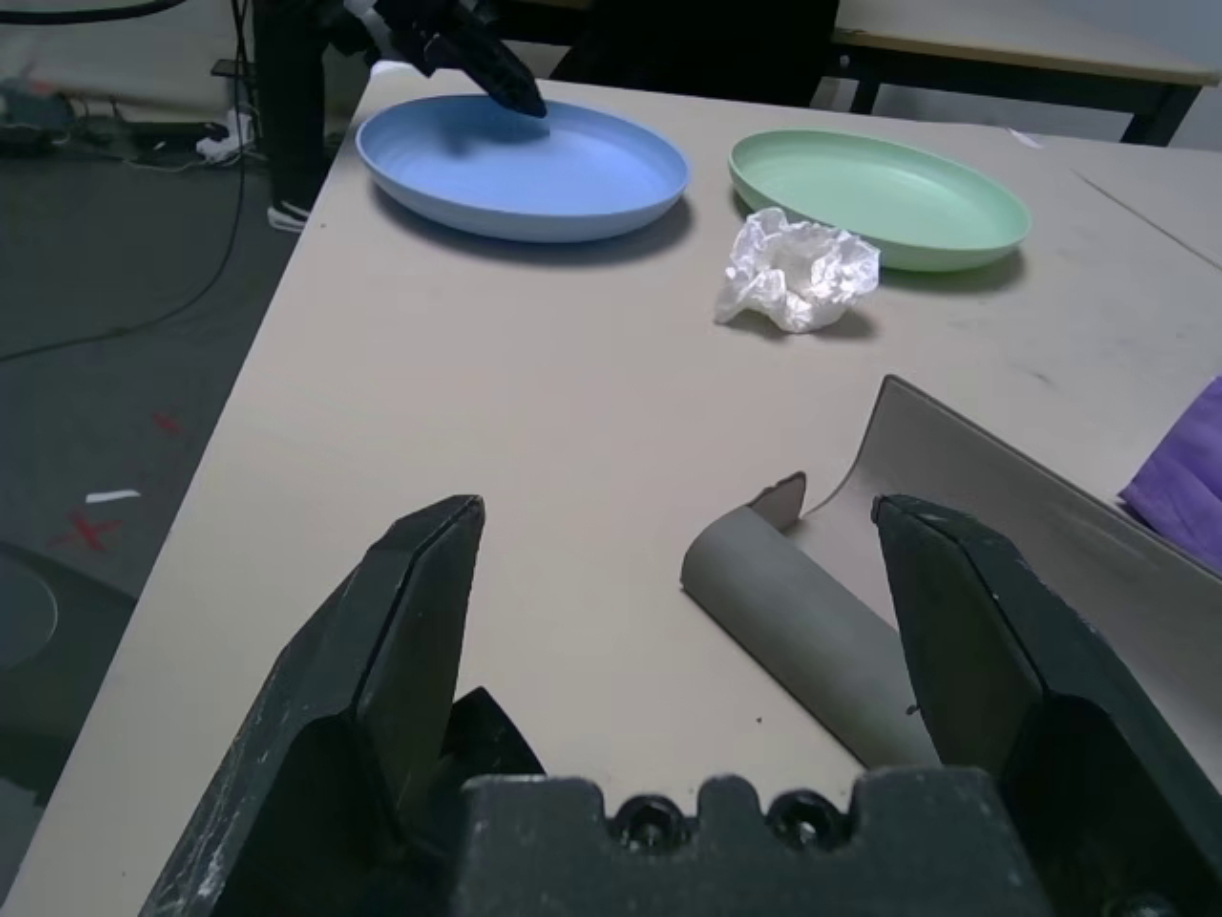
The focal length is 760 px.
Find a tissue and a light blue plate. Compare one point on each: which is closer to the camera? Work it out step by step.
Tissue: pixel (795, 272), depth: about 37.0 cm
Light blue plate: pixel (569, 176), depth: about 47.9 cm
Depths: 37.0 < 47.9
Answer: tissue
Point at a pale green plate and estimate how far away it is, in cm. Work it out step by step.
Position in the image: (927, 209)
Edge pixels: (735, 148), (1014, 248)
Span in the image = sqrt((1014 - 735)^2 + (248 - 148)^2) = 296 px
Real span: about 18.8 cm
Distance = focal length * real span / span in the image = 760 * 18.8 / 296 = 48.3 cm
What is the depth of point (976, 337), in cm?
39.2
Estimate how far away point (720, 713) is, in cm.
20.3
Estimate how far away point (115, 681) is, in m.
0.18
